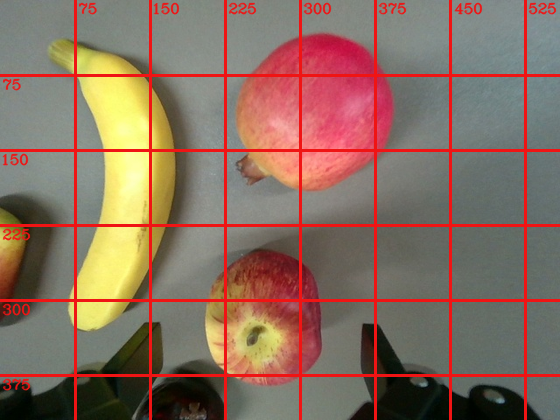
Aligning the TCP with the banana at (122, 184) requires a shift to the left.
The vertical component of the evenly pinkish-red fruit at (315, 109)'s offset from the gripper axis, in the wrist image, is 11 centimetres up.
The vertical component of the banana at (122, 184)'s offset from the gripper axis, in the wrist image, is 8 centimetres up.
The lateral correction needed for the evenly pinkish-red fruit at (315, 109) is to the right.
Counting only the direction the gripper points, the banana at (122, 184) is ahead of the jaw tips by 4 centimetres.
